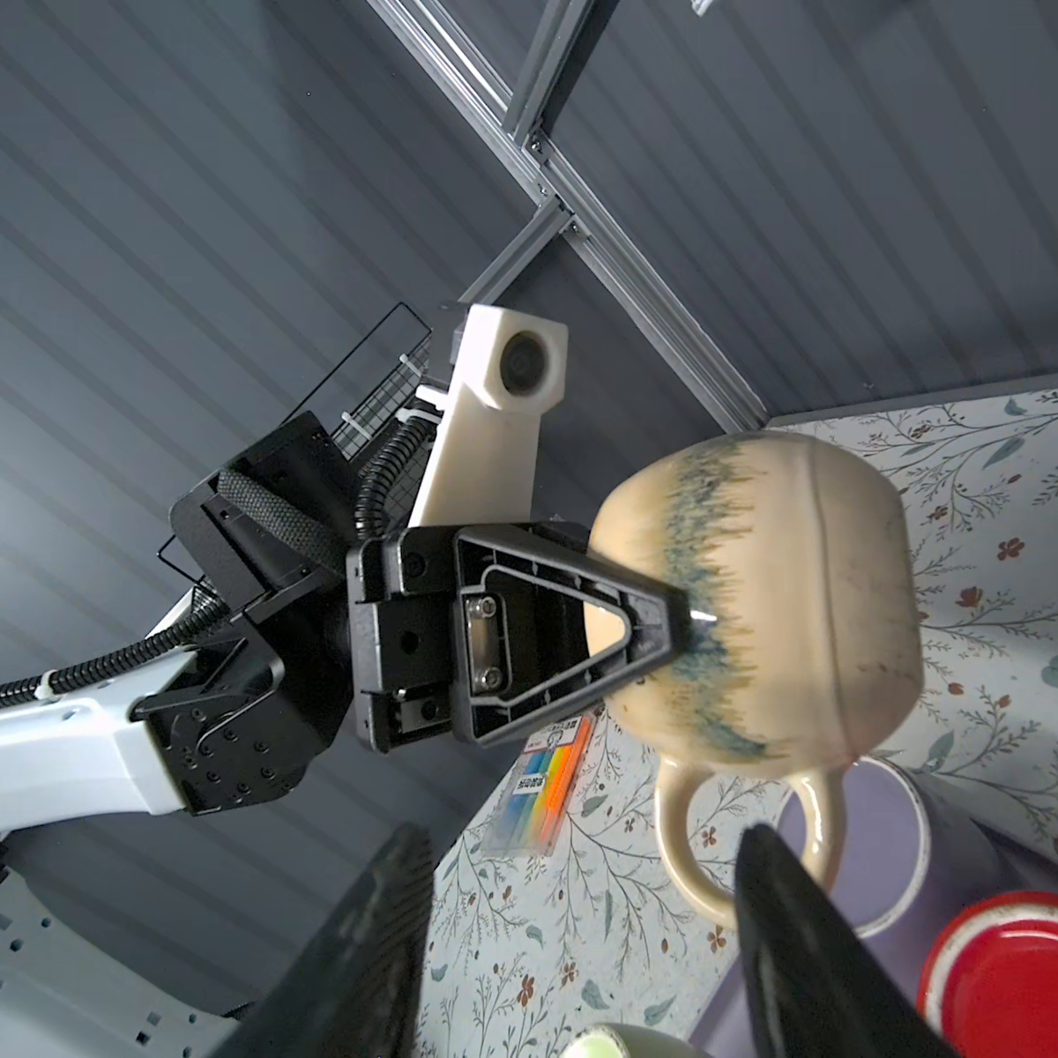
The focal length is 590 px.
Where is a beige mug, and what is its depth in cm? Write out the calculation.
Position in the image: (759, 519)
Edges: (609, 696), (921, 657)
Size in the image = √((921 − 609)² + (696 − 657)²) = 314 px
Physical size ≈ 8.3 cm
Distance from the camera = focal length × physical size ÷ size in the image = 590 × 8.3 ÷ 314 = 15.6 cm
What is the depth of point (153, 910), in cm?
64.4
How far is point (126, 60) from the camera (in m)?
0.597
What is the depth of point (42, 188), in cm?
58.1
